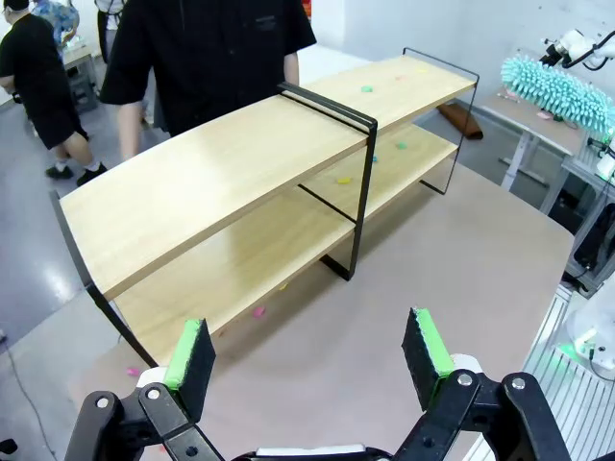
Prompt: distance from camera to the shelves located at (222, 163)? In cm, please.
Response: 42.2 cm.

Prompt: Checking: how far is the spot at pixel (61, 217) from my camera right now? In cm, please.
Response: 33.2 cm.

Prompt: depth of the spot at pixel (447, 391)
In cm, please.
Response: 8.8 cm.

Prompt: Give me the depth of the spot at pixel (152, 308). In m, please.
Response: 0.481 m.

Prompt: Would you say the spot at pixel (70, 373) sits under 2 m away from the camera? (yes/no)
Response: Yes.

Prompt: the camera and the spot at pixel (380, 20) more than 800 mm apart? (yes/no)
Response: Yes.

